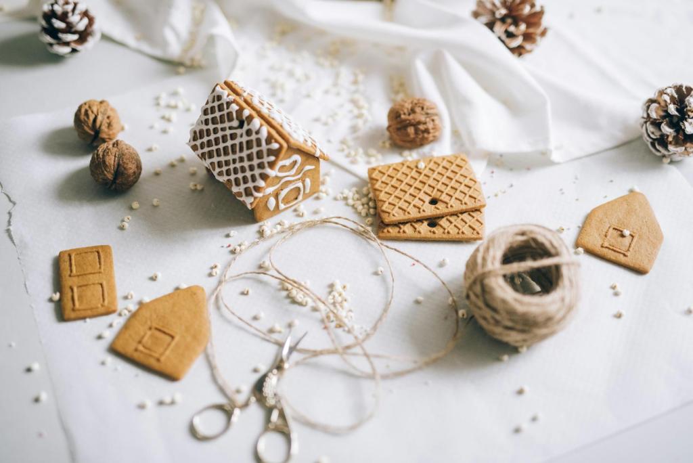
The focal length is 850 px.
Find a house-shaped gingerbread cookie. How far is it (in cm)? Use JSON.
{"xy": [256, 149], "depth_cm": 57.7}
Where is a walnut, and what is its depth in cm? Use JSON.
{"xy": [116, 166], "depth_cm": 61.3}
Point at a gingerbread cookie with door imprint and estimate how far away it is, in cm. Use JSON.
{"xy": [167, 333], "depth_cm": 55.8}
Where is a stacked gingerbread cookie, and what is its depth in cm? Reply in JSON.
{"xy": [429, 200], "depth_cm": 62.0}
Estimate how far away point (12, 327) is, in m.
0.565
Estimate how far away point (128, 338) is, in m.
0.558
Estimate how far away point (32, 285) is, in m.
0.584
